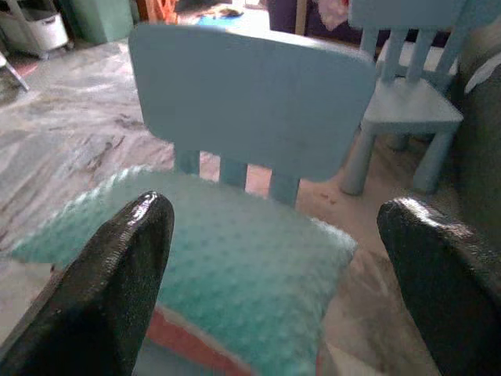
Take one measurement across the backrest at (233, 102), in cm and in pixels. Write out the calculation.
Real size: about 35.9 cm
Edge pixels: (136, 76), (353, 135)
Size in pixels = sqrt((353 - 136)^2 + (135 - 76)^2) = 225 px
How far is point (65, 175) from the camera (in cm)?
125.8
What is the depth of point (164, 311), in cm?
35.5
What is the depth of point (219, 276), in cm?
35.1
